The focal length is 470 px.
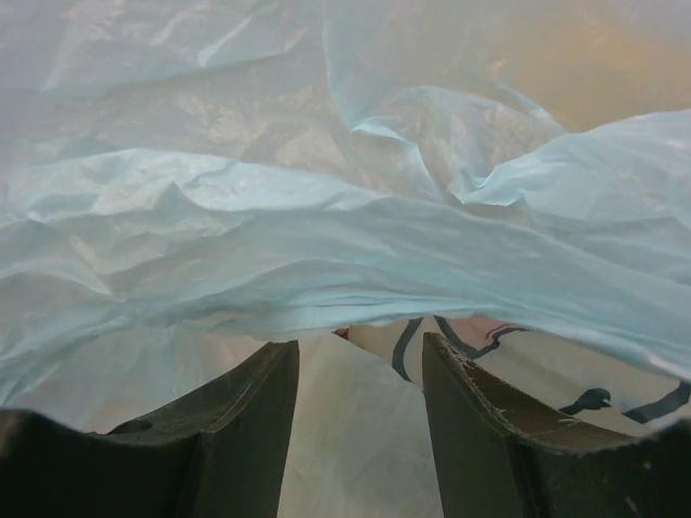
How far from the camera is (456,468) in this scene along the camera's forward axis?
0.089 m

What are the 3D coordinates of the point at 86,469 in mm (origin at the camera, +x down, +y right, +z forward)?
(18, -22, 41)

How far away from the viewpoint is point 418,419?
0.561 feet

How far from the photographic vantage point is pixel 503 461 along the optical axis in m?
0.059

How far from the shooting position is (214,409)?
8.4 centimetres

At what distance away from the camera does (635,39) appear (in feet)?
0.697

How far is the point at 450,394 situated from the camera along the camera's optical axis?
0.321ft

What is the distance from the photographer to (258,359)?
116 mm

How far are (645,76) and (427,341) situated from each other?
172mm

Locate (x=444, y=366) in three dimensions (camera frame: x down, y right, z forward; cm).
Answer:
(2.5, 2.3, 11.0)

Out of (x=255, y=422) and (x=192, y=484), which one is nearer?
(x=192, y=484)

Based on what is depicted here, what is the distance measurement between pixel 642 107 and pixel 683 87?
18 mm

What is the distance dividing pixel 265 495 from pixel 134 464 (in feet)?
0.193

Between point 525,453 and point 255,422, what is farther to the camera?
point 255,422

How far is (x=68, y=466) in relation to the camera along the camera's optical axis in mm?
39

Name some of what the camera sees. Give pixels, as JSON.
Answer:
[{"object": "bag", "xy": [222, 216]}]

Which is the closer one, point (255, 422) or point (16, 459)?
point (16, 459)

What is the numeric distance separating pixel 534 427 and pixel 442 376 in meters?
0.036
